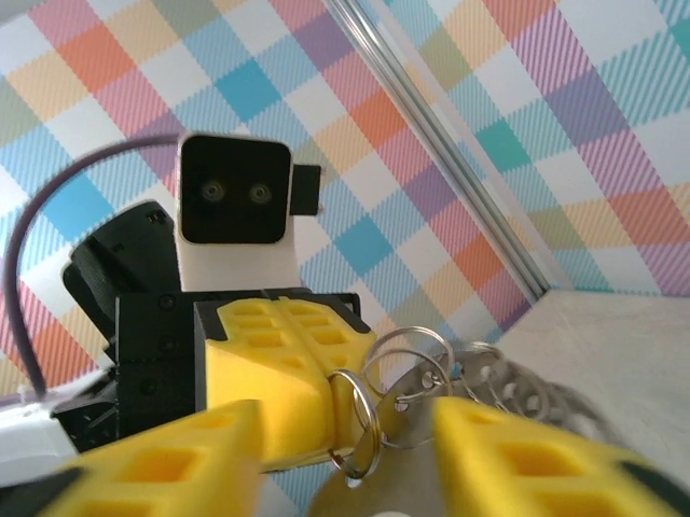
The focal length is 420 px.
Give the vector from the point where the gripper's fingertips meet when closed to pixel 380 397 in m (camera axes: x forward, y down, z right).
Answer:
(0.022, 0.002, 0.009)

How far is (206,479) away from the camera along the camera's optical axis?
2.50 inches

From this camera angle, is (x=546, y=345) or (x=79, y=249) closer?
(x=79, y=249)

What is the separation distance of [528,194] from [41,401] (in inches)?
29.01

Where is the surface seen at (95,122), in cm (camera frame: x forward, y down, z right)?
(69.0, -22.7, -40.2)

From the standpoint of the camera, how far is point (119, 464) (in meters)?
0.07

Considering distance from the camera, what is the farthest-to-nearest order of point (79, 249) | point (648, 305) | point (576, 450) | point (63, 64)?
point (63, 64)
point (648, 305)
point (79, 249)
point (576, 450)

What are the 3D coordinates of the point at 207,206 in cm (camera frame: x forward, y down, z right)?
(16.2, -2.1, -5.1)

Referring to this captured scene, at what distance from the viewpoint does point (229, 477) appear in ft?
0.24

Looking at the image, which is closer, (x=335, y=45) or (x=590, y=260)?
(x=590, y=260)

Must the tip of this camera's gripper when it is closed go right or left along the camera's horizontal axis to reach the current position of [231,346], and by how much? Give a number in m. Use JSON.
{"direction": "left", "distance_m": 0.030}

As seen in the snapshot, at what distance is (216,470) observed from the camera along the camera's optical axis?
6.7 centimetres

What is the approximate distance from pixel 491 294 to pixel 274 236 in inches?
30.55

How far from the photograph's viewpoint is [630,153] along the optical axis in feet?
1.77

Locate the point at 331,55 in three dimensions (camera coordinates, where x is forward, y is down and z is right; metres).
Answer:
(0.794, -0.385, -0.016)

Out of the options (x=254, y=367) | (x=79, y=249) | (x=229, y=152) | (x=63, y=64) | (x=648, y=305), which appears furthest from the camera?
(x=63, y=64)

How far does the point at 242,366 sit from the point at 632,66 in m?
0.56

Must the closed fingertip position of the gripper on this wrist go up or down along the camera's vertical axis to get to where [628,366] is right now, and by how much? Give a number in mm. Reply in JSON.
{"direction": "down", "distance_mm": 105}

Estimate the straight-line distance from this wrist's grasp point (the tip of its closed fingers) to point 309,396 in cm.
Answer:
1.0

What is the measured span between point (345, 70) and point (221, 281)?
73.0 cm

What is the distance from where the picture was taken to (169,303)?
15.6 cm

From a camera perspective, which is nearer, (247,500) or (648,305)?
(247,500)

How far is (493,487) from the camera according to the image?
6.2 centimetres

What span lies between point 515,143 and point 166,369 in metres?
0.68

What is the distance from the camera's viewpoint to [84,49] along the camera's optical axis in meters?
0.69

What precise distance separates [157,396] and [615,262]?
73.4cm

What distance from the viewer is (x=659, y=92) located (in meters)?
0.47
